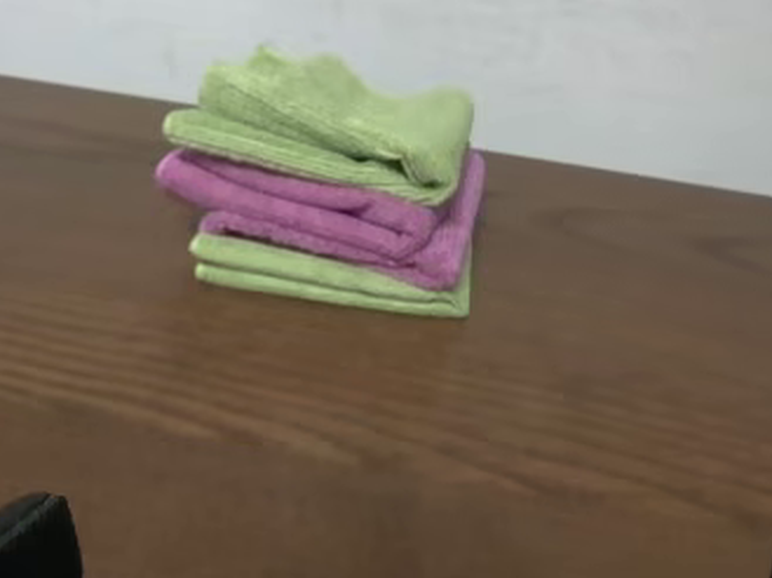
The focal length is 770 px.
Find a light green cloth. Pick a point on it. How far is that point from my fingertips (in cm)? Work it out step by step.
Where the fingertips would meet: pixel (411, 534), depth ≈ 9.5 cm
Light green cloth: pixel (289, 118), depth ≈ 38.9 cm
Ahead = object depth − fingertip depth = 38.9 − 9.5 = 29.4 cm
Right of the fingertips ≈ -6.5 cm
Down from the fingertips ≈ -10.8 cm
Straight-line distance = √(ahead² + right² + down²) = √(29.4² + (-6.5)² + (-10.8)²) = 32.0 cm
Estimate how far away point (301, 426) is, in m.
0.340
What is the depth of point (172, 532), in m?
0.286
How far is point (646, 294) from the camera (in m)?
0.470
